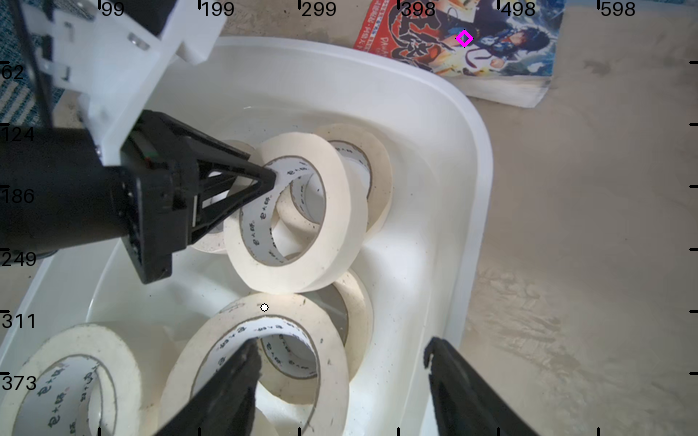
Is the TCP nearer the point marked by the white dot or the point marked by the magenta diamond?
The point marked by the white dot
